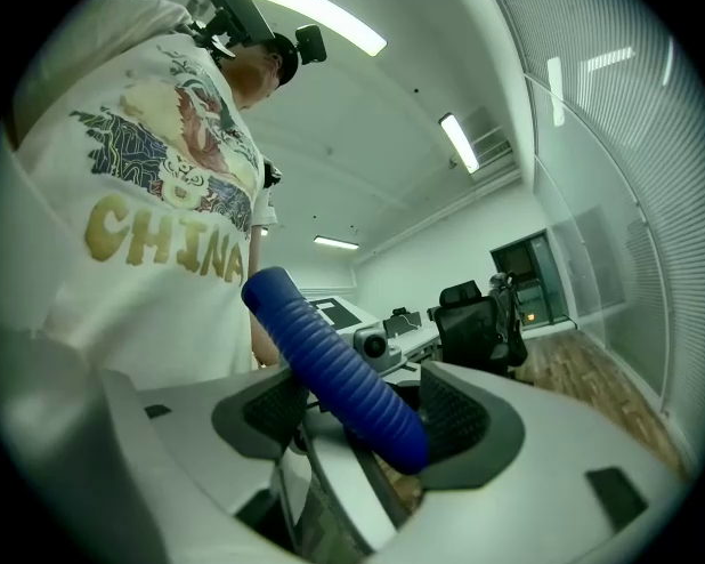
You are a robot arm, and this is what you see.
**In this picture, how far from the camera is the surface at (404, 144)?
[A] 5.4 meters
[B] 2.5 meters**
B

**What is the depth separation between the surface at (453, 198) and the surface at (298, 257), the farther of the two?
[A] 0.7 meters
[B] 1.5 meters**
B

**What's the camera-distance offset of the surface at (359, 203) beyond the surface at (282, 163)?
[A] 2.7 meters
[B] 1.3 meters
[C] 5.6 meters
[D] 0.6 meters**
B

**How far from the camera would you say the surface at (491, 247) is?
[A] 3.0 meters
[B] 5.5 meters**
A

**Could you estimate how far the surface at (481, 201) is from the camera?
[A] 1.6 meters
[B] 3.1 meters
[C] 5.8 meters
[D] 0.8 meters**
B

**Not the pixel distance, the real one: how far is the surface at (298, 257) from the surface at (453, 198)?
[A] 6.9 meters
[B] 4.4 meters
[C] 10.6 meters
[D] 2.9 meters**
B

